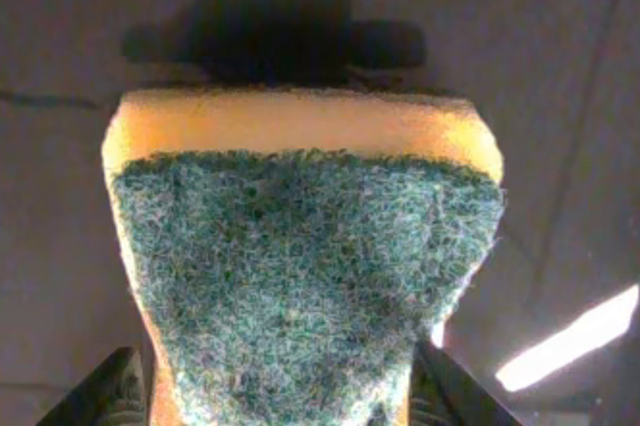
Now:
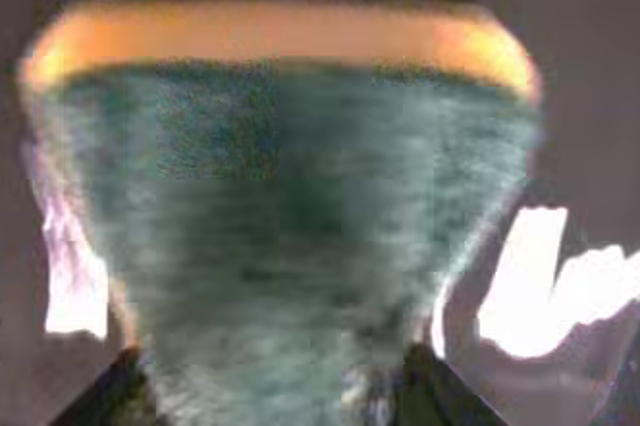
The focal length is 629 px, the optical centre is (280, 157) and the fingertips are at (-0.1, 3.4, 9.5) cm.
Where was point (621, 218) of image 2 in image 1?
[591, 267]
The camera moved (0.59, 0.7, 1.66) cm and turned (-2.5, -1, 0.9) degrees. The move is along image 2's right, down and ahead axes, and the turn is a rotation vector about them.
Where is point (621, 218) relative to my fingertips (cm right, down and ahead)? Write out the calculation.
Match in image 1: (591, 267)
Lens distortion: small
With the camera's turn undone = (591, 267) rotated by (2.5, 1, -0.9) degrees = (604, 235)
Disparity in x = 604 - 621 = -17 px
Pixels from centre = 604 - 280 = 324 px
Depth = (focal length * move right - pixels from centre * move ahead) / disparity = (629 * 0.59 - 324 * 1.66) / (-17) = (371.11 - 537.84) / (-17) = -166.73 / (-17) = 9.8 cm
Right of the camera = (x - centre x) * depth / focal length = (621 - 280) * 9.8 / 629 = 5.3 cm
Down from the camera = (y - centre y) * depth / focal length = (218 - 157) * 9.8 / 629 = 1.0 cm
From the fingertips = (right, down, depth) - fingertips = (5.3, 1.0, 9.8) - (-0.1, 3.4, 9.5) = (5.4, -2.4, 0.3) cm
Between the fingers? no
